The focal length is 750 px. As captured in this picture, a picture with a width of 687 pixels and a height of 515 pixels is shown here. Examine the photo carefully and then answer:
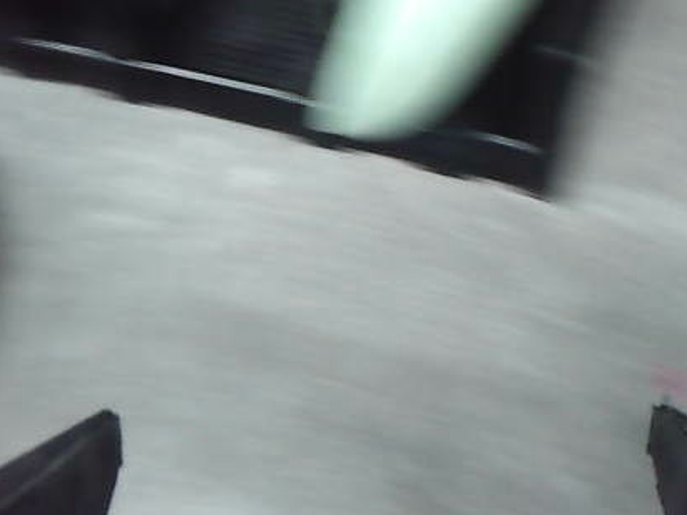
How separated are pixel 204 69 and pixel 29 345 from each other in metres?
0.123

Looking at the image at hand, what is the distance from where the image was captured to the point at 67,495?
0.097 meters

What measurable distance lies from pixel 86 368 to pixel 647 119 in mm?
223

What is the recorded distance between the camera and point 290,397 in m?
0.256

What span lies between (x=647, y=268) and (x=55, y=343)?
21.2 centimetres

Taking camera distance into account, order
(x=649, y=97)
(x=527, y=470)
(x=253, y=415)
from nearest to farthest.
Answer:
1. (x=527, y=470)
2. (x=253, y=415)
3. (x=649, y=97)

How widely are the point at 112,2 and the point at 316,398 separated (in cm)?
16.1

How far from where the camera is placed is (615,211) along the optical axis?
26.0 centimetres

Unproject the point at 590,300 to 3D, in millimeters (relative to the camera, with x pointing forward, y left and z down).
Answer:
(249, -83, 14)

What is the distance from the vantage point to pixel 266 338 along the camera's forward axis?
26.8cm

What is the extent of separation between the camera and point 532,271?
0.257 metres

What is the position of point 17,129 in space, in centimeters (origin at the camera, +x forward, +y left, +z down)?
(33.4, 14.0, -5.5)

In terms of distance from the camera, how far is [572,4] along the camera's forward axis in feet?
0.684

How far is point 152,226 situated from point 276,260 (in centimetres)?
5.4

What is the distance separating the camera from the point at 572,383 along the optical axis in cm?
23.8

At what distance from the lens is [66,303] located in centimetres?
29.0

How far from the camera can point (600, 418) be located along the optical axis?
0.232 metres

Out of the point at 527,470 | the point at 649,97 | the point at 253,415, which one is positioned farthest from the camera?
the point at 649,97

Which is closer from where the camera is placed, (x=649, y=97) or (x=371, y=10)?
(x=371, y=10)

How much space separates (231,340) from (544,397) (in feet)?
0.358

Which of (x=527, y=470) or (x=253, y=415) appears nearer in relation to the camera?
(x=527, y=470)

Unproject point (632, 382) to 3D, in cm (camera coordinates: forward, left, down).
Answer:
(23.5, -9.1, 3.9)
